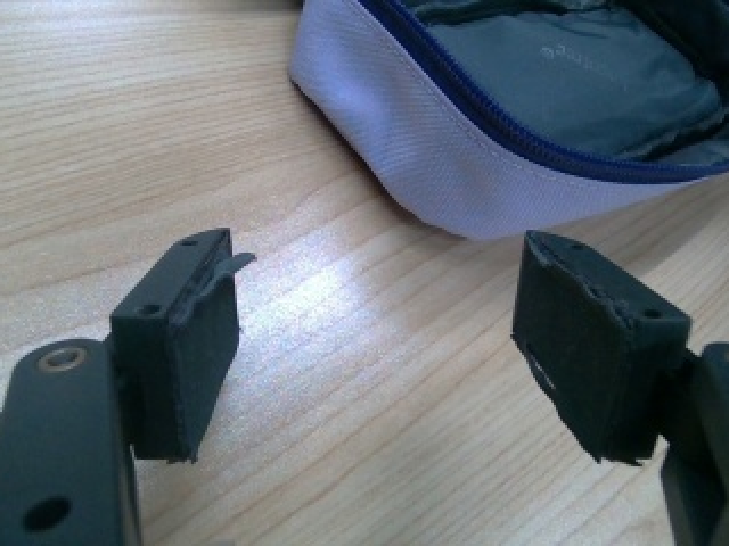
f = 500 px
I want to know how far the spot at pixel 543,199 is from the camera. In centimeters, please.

About 13.3 cm from the camera.

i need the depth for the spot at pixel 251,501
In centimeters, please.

Its depth is about 10.4 cm.

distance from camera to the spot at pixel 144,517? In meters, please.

Its depth is about 0.096 m.

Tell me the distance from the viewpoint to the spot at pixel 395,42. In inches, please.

It's 5.3 in away.

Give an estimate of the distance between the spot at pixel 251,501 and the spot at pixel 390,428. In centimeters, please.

About 3.7 cm, straight-line.

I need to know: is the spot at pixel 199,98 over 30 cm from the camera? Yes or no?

No.

